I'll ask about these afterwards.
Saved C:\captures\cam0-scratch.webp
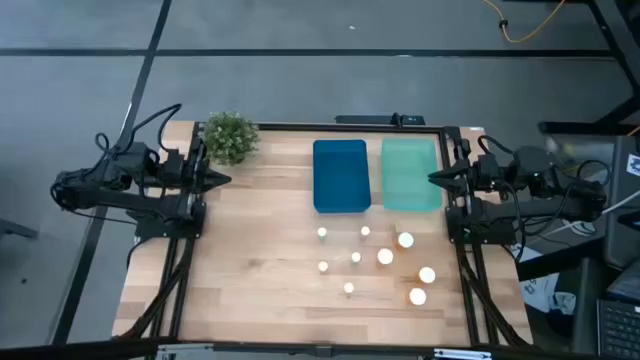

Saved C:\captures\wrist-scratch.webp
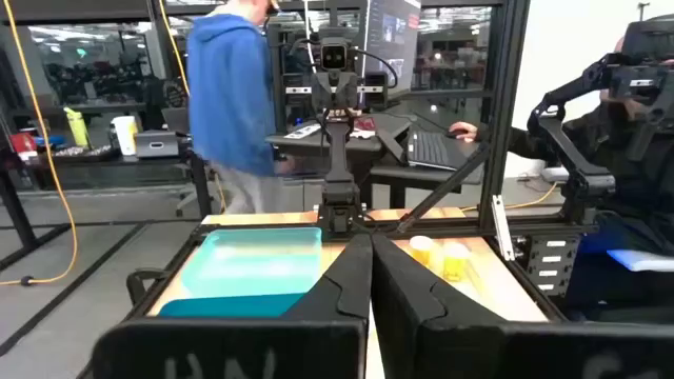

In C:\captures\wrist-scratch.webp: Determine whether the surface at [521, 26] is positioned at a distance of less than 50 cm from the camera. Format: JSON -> {"value": false}
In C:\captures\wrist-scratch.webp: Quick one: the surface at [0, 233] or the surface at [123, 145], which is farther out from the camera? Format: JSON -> {"value": "surface at [0, 233]"}
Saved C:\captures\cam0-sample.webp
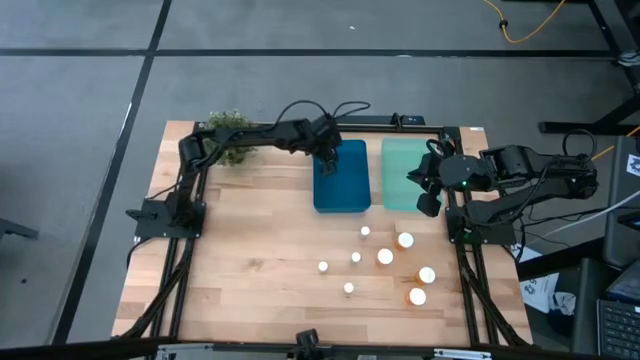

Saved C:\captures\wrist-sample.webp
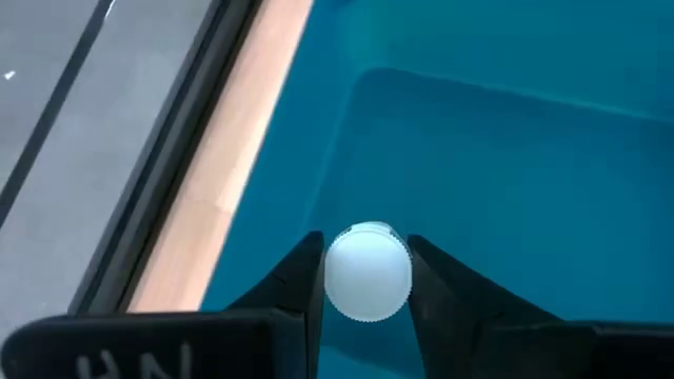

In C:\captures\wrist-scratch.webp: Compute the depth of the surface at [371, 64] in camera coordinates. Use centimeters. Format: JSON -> {"value_cm": 102.2}
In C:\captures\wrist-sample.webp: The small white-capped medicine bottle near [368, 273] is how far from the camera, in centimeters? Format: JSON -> {"value_cm": 8.9}
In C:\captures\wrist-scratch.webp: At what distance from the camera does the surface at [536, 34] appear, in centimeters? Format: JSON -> {"value_cm": 255.6}
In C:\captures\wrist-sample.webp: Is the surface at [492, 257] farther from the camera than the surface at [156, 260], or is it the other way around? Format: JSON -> {"value": "surface at [156, 260]"}
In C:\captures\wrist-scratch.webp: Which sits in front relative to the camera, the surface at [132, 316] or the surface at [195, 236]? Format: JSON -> {"value": "surface at [132, 316]"}
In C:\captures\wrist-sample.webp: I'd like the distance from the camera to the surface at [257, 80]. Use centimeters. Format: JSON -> {"value_cm": 22.5}
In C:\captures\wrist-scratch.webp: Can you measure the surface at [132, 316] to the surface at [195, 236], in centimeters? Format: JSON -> {"value_cm": 26.4}
